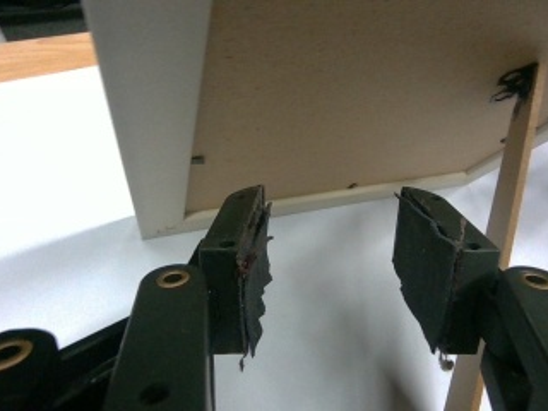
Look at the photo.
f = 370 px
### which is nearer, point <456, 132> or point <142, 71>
Point <142, 71>.

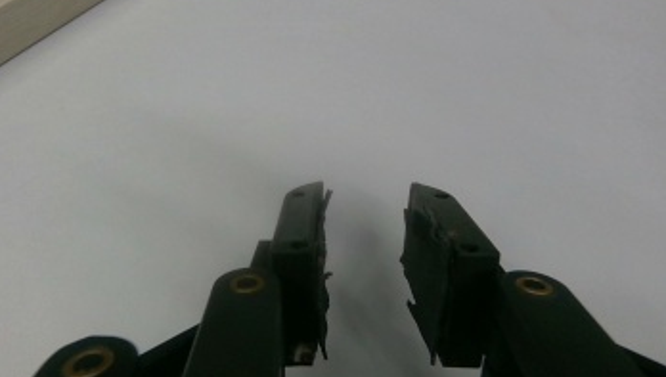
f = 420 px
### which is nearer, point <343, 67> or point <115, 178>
Point <115, 178>.

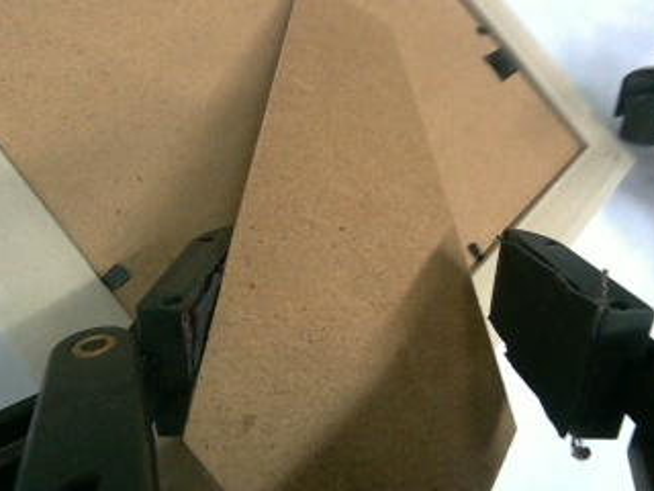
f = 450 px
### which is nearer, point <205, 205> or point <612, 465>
Point <205, 205>.

